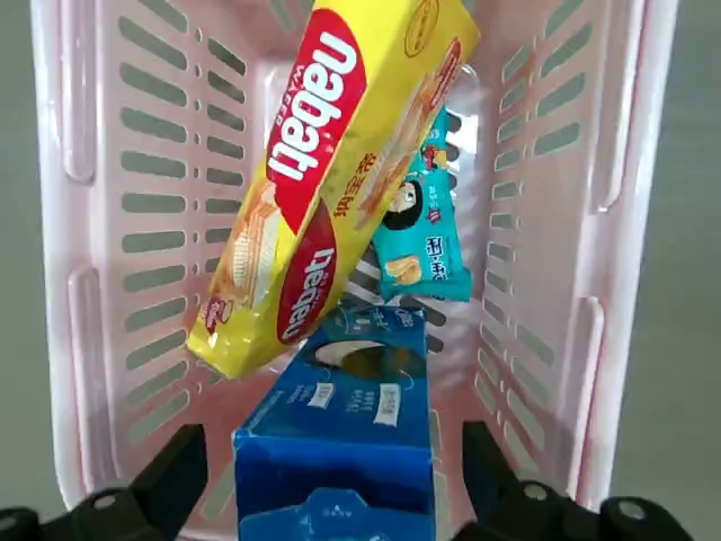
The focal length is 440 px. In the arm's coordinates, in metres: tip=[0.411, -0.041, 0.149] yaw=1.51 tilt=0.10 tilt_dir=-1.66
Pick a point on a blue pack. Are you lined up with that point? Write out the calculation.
Blue pack: at (338, 434)
Spot straight below the gripper: (338, 425)
Offset right in the image ≈ 0.004 m
Offset up in the image ≈ 0.009 m (measured parallel to the ground, though from here the point appears below the landing spot)
Image right, in the arm's axes = (cos(yaw), sin(yaw)) = (cos(1.51), sin(1.51)) = (0.061, 0.998)
Image up, in the arm's axes = (-sin(yaw), cos(yaw)) = (-0.998, 0.061)
Move = offset right * image right + offset up * image up = 0.004 * (0.061, 0.998) + 0.009 * (-0.998, 0.061) = (-0.009, 0.005) m
Target = tip + move = (0.411, -0.041) + (-0.009, 0.005) = (0.402, -0.036) m
Distance to move = sqrt((-0.009)^2 + 0.005^2) = 0.010 m
Lined up (within 0.02 m)? 0.010 < 0.02, so yes
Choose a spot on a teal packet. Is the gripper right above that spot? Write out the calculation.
Teal packet: at (424, 231)
Spot straight below the gripper: (338, 425)
Offset right in the image ≈ 0.034 m
Offset up in the image ≈ 0.066 m
Image right, in the arm's axes = (cos(yaw), sin(yaw)) = (cos(1.51), sin(1.51)) = (0.061, 0.998)
Image up, in the arm's axes = (-sin(yaw), cos(yaw)) = (-0.998, 0.061)
Move = offset right * image right + offset up * image up = 0.034 * (0.061, 0.998) + 0.066 * (-0.998, 0.061) = (-0.064, 0.038) m
Target = tip + move = (0.411, -0.041) + (-0.064, 0.038) = (0.347, -0.003) m
Distance to move = sqrt((-0.064)^2 + 0.038^2) = 0.074 m
Lined up (within 0.02 m)? 0.074 >= 0.02, so no
